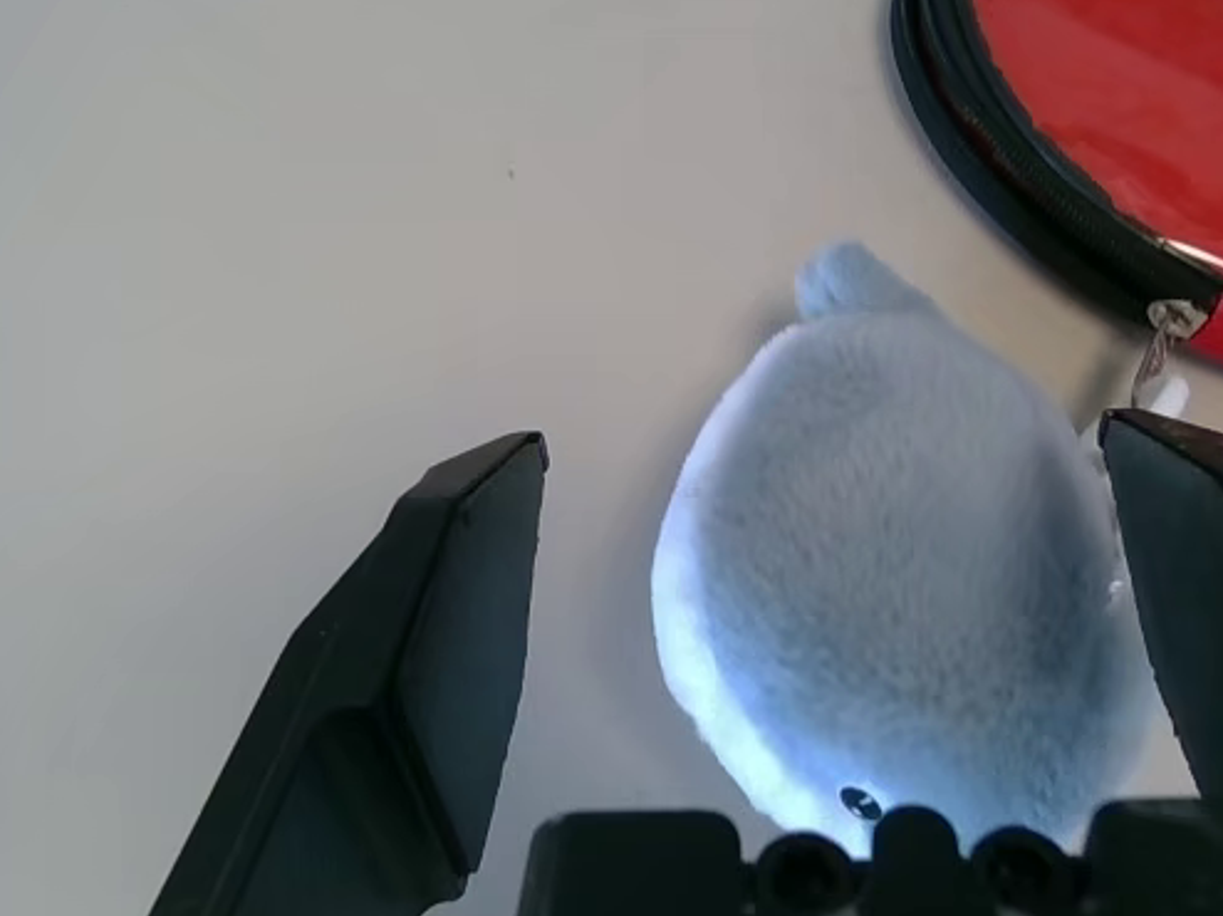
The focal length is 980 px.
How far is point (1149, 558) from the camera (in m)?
0.11
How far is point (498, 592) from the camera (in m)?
0.11
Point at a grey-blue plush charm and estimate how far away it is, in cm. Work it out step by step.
Pixel: (894, 602)
Edges: (699, 441), (1125, 772)
Apparent span = sqrt((1125 - 699)^2 + (772 - 441)^2) = 539 px
Real span ≈ 7.4 cm
Depth = focal length * real span / apparent span = 980 * 7.4 / 539 = 13.5 cm
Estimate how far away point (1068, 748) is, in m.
0.12
